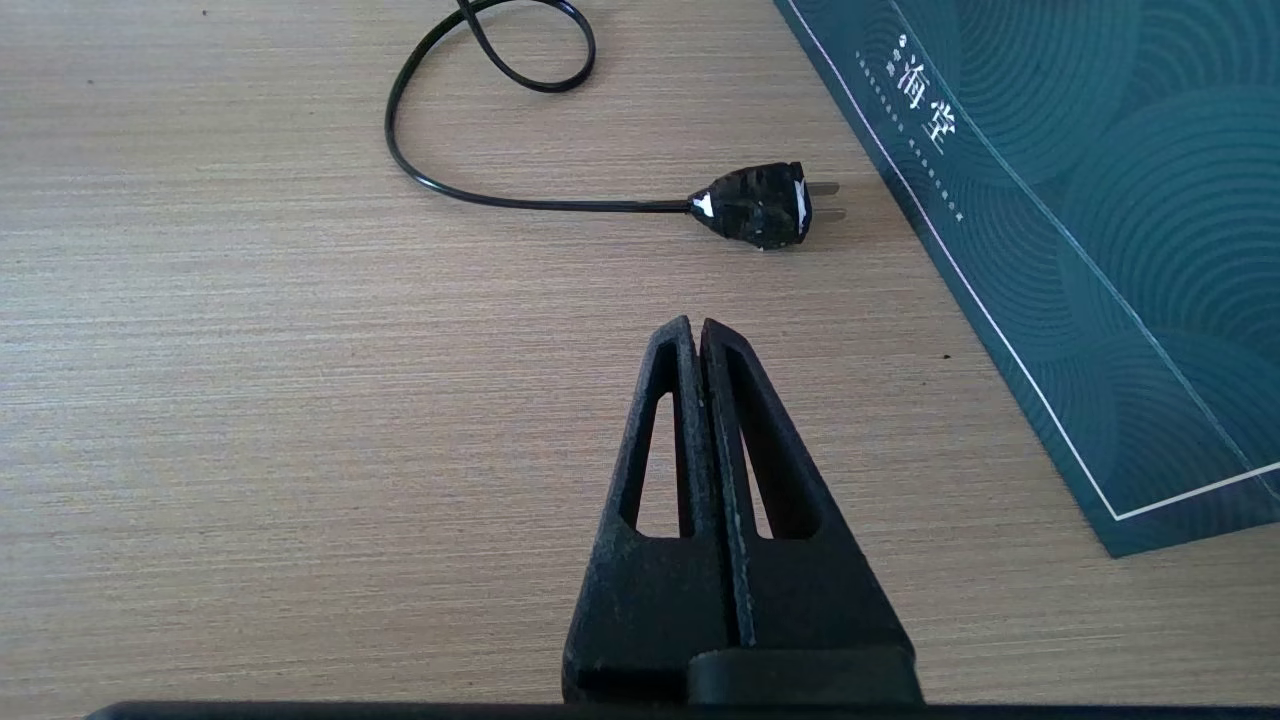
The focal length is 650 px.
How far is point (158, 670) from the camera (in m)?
0.193
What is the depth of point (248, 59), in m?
0.297
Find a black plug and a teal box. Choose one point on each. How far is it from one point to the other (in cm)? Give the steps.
Black plug: pixel (753, 206), depth ≈ 25.4 cm
Teal box: pixel (1064, 121), depth ≈ 20.3 cm
Gap in the image plane ≈ 9.2 cm
Depth gap = 25.4 − 20.3 = 5.1 cm
Straight-line distance = √(gap in the image plane² + depth gap²) = √(9.2² + 5.1²) = 10.5 cm
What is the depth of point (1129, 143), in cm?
18.6
